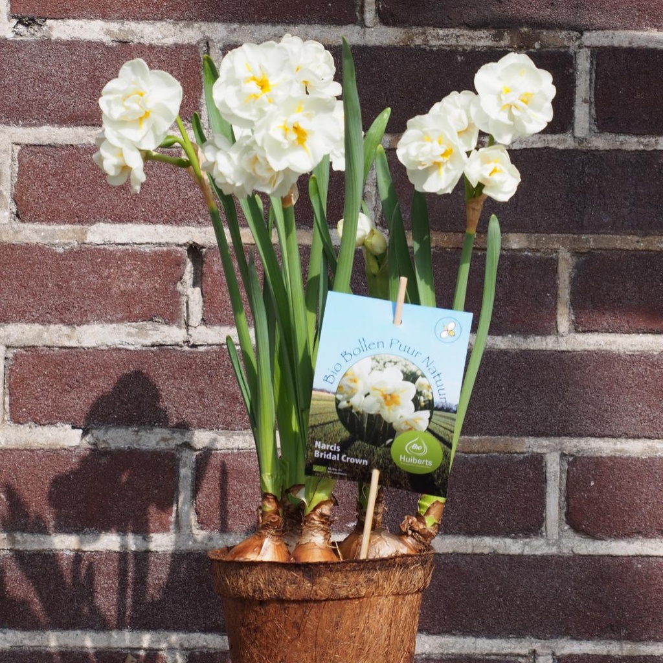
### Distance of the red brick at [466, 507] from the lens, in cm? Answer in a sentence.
That's 91.4 cm.

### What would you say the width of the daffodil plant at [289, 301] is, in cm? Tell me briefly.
Somewhere near 28.5 cm.

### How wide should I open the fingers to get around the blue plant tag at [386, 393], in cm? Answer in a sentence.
I'd estimate 7.9 cm.

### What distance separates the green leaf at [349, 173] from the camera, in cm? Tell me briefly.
About 72.0 cm.

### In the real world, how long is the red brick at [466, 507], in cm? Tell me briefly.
Roughly 24.3 cm at its longest.

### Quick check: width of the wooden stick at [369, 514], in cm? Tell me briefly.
0.4 cm

